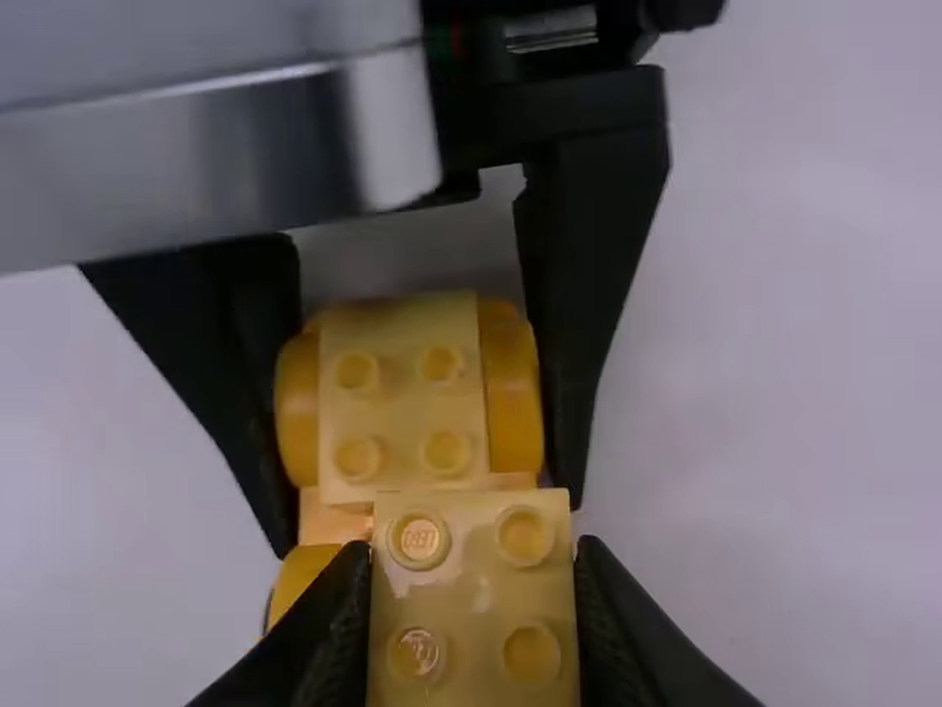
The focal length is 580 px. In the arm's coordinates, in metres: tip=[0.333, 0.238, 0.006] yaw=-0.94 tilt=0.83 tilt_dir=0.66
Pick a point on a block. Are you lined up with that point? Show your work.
Block: pixel (473, 610)
Going straight down, the gripper lands at: (476, 572)
Error right in the picture ≈ -0.001 m
Error up in the picture ≈ -0.006 m
Picture right, in the arm's axes = (cos(yaw), sin(yaw)) = (cos(-0.94), sin(-0.94)) = (0.590, -0.808)
Picture up, in the arm's axes = (-sin(yaw), cos(yaw)) = (0.808, 0.590)
Move = error right × picture right + error up × picture up = -0.001 × (0.590, -0.808) + (-0.006) × (0.808, 0.590) = (-0.005, -0.003) m
Target = tip + move = (0.333, 0.238) + (-0.005, -0.003) = (0.328, 0.235) m
Length of the move = √((-0.005)² + (-0.003)²) = 0.006 m
Lined up (within 0.02 m)? 0.006 < 0.02, so yes
